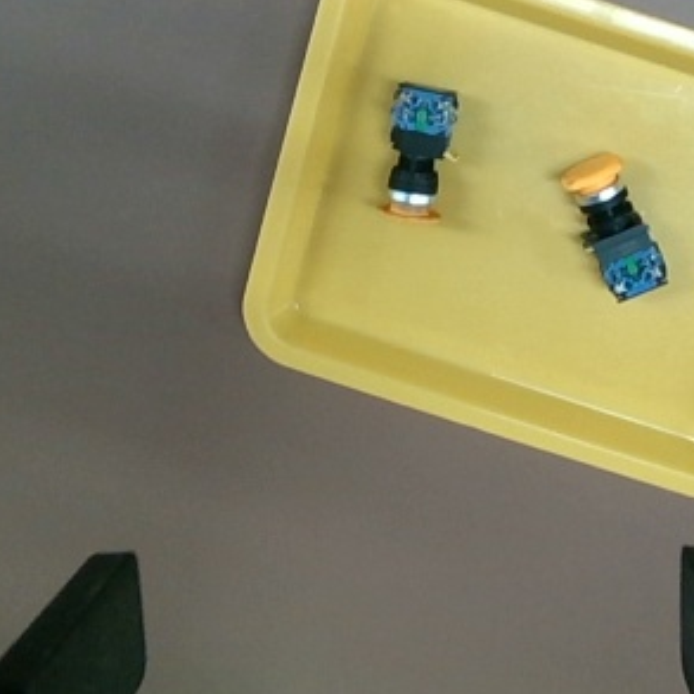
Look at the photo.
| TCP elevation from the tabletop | 40 centimetres |
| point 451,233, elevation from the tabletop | 0 centimetres |
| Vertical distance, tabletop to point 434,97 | 3 centimetres |
